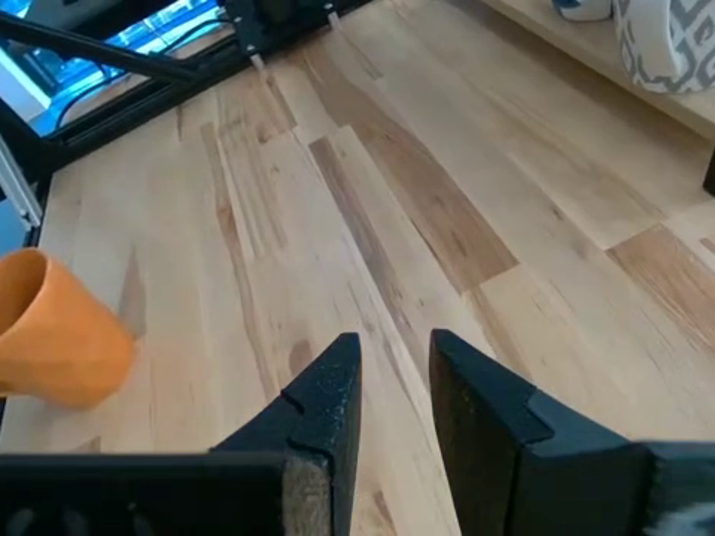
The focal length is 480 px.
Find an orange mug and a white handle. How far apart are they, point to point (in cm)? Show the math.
Orange mug: pixel (27, 332), depth ≈ 29.1 cm
White handle: pixel (656, 24), depth ≈ 24.5 cm
Difference in the image plane ≈ 38.9 cm
Depth difference = 29.1 − 24.5 = 4.6 cm
Straight-line distance = √(difference in the image plane² + depth difference²) = √(38.9² + 4.6²) = 39.2 cm
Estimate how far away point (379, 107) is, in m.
0.460
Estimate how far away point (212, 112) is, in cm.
57.5
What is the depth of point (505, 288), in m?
0.297
